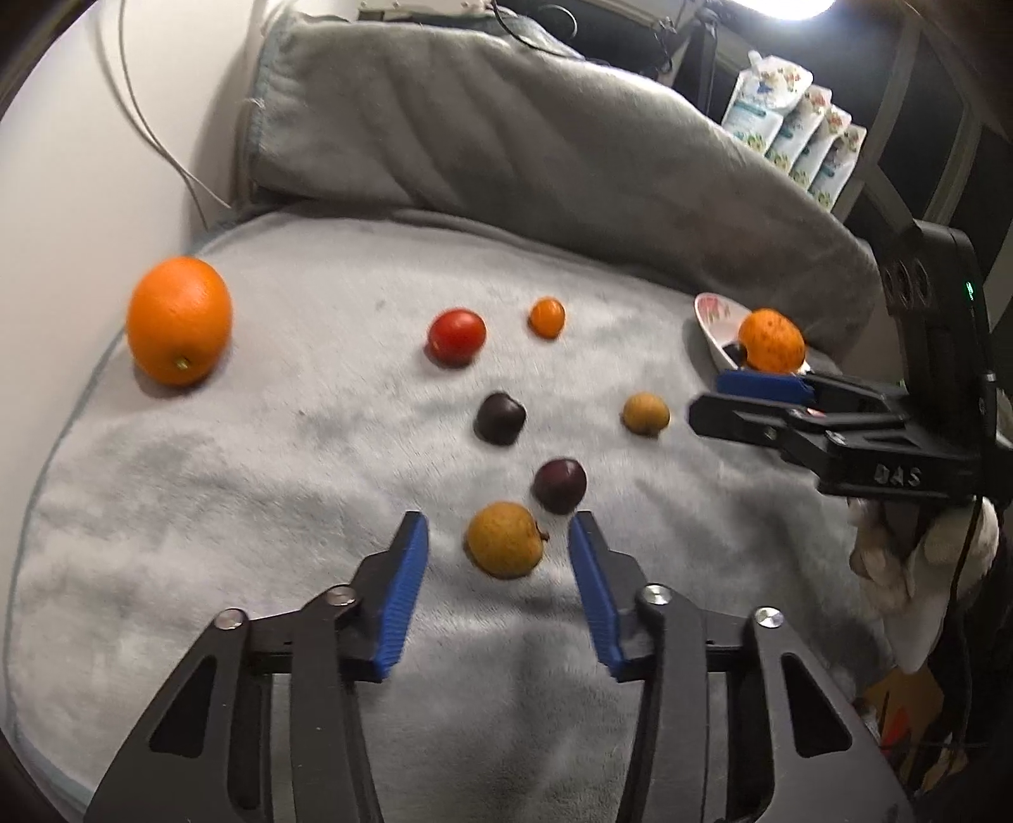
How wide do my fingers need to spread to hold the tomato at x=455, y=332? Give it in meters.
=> Approximately 0.030 meters.
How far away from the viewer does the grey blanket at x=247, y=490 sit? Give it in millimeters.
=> The camera is 133 millimeters from the grey blanket at x=247, y=490.
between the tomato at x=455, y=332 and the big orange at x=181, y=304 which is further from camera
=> The farther one is the tomato.
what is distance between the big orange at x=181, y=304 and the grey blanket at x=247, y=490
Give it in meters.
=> Looks like 0.095 meters.
